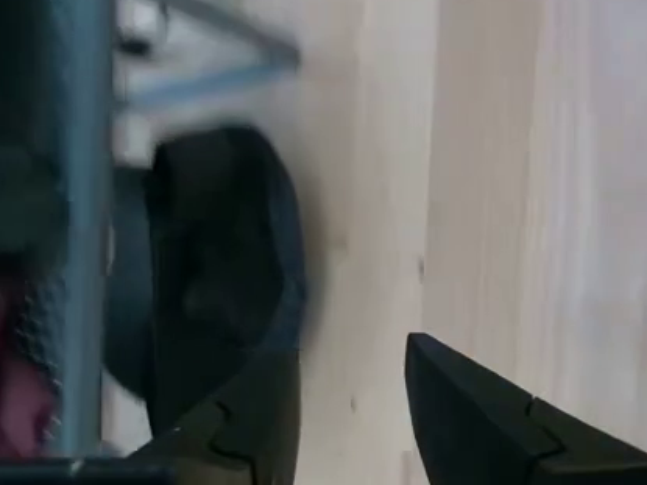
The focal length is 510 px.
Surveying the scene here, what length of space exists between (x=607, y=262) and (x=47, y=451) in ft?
0.79

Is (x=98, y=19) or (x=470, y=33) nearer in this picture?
(x=98, y=19)

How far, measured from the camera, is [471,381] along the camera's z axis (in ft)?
0.27

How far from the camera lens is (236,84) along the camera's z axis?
1.143 ft

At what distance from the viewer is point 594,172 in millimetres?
215

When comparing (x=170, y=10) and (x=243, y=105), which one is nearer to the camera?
(x=170, y=10)

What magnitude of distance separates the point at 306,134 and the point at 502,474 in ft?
0.87

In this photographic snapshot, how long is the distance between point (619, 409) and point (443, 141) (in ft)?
0.47

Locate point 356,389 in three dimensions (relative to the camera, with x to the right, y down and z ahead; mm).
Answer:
(18, 81, 277)

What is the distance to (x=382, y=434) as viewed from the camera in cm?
26.6

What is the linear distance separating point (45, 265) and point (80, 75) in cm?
8.0

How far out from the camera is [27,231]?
0.19 m

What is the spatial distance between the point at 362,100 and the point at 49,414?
0.720 feet

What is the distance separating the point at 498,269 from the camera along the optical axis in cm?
23.6

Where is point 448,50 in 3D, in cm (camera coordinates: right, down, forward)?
(6.2, -9.6, 25.8)

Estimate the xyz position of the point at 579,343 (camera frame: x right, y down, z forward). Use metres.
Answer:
(0.107, 0.043, 0.214)

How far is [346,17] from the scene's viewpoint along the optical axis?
0.973 ft

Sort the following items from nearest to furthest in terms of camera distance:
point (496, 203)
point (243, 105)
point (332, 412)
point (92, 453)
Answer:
point (92, 453) → point (496, 203) → point (332, 412) → point (243, 105)

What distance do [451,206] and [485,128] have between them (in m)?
0.04

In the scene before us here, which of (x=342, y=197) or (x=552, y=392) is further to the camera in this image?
(x=342, y=197)

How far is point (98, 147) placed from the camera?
203 millimetres

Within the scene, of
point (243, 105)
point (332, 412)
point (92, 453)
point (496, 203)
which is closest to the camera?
point (92, 453)

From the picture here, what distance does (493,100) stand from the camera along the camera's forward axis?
24.3 cm
